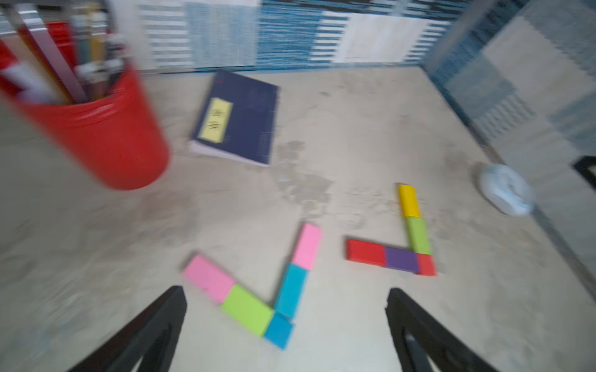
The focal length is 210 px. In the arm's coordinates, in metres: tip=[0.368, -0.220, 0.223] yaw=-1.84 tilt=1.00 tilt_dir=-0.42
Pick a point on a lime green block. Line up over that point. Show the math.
Lime green block: pixel (243, 306)
Going straight down, the gripper lands at: (253, 303)
Offset right in the image ~ -0.013 m
Offset up in the image ~ -0.003 m
Image right, in the arm's axes = (cos(yaw), sin(yaw)) = (cos(-1.84), sin(-1.84)) = (-0.266, -0.964)
Image up, in the arm's axes = (-sin(yaw), cos(yaw)) = (0.964, -0.266)
Move = offset right * image right + offset up * image up = -0.013 * (-0.266, -0.964) + (-0.003) * (0.964, -0.266) = (0.001, 0.013) m
Target = tip + move = (0.368, -0.220) + (0.001, 0.013) = (0.369, -0.207) m
Length of the move = sqrt(0.001**2 + 0.013**2) = 0.013 m
Already lined up (within 0.02 m)? 0.013 < 0.02, so yes
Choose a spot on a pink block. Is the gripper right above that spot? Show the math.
Pink block: pixel (203, 274)
Going straight down, the gripper lands at: (253, 303)
Offset right in the image ~ -0.064 m
Offset up in the image ~ 0.029 m
Image right, in the arm's axes = (cos(yaw), sin(yaw)) = (cos(-1.84), sin(-1.84)) = (-0.266, -0.964)
Image up, in the arm's axes = (-sin(yaw), cos(yaw)) = (0.964, -0.266)
Move = offset right * image right + offset up * image up = -0.064 * (-0.266, -0.964) + 0.029 * (0.964, -0.266) = (0.045, 0.054) m
Target = tip + move = (0.368, -0.220) + (0.045, 0.054) = (0.413, -0.166) m
Length of the move = sqrt(0.045**2 + 0.054**2) = 0.070 m
Lined up (within 0.02 m)? 0.070 >= 0.02, so no
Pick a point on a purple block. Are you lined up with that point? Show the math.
Purple block: pixel (402, 260)
Going straight down, the gripper lands at: (253, 303)
Offset right in the image ~ 0.233 m
Offset up in the image ~ 0.057 m
Image right, in the arm's axes = (cos(yaw), sin(yaw)) = (cos(-1.84), sin(-1.84)) = (-0.266, -0.964)
Image up, in the arm's axes = (-sin(yaw), cos(yaw)) = (0.964, -0.266)
Move = offset right * image right + offset up * image up = 0.233 * (-0.266, -0.964) + 0.057 * (0.964, -0.266) = (-0.007, -0.240) m
Target = tip + move = (0.368, -0.220) + (-0.007, -0.240) = (0.361, -0.460) m
Length of the move = sqrt((-0.007)**2 + (-0.240)**2) = 0.240 m
Lined up (within 0.02 m)? 0.240 >= 0.02, so no
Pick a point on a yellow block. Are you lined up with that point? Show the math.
Yellow block: pixel (406, 191)
Going straight down, the gripper lands at: (253, 303)
Offset right in the image ~ 0.281 m
Offset up in the image ~ 0.179 m
Image right, in the arm's axes = (cos(yaw), sin(yaw)) = (cos(-1.84), sin(-1.84)) = (-0.266, -0.964)
Image up, in the arm's axes = (-sin(yaw), cos(yaw)) = (0.964, -0.266)
Move = offset right * image right + offset up * image up = 0.281 * (-0.266, -0.964) + 0.179 * (0.964, -0.266) = (0.098, -0.318) m
Target = tip + move = (0.368, -0.220) + (0.098, -0.318) = (0.466, -0.538) m
Length of the move = sqrt(0.098**2 + (-0.318)**2) = 0.333 m
Lined up (within 0.02 m)? 0.333 >= 0.02, so no
